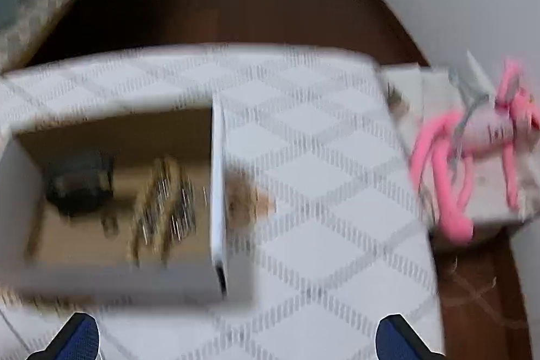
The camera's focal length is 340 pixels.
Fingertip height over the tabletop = 10.2 centimetres.
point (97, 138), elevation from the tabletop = 4.7 centimetres.
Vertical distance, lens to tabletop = 23.4 centimetres.
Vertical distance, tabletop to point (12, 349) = 0.0 centimetres.
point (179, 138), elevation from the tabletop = 3.7 centimetres.
